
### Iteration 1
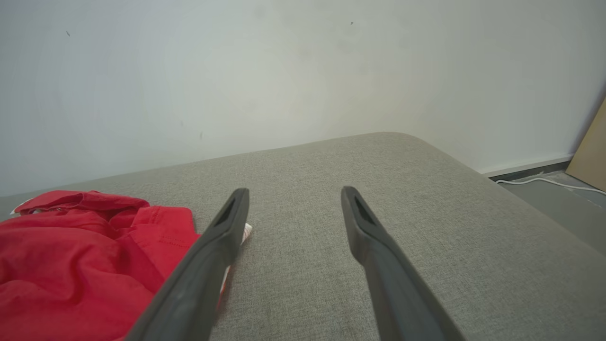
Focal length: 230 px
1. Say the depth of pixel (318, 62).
507 millimeters
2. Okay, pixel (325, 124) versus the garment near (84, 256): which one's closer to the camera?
the garment near (84, 256)
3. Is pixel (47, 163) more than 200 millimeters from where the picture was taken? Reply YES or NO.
YES
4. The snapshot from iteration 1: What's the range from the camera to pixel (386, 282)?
67 millimeters
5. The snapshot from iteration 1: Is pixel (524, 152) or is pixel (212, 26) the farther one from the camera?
pixel (524, 152)

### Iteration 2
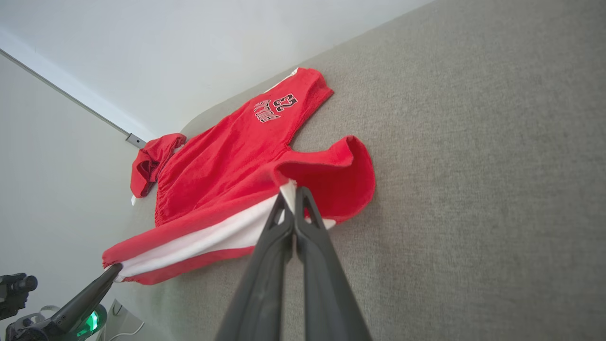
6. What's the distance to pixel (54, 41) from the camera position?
706 millimeters
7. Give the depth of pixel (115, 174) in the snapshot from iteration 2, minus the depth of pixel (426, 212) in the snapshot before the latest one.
810 millimeters
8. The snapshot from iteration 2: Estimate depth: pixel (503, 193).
110 millimeters
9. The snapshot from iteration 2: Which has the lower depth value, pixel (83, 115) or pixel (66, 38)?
pixel (66, 38)
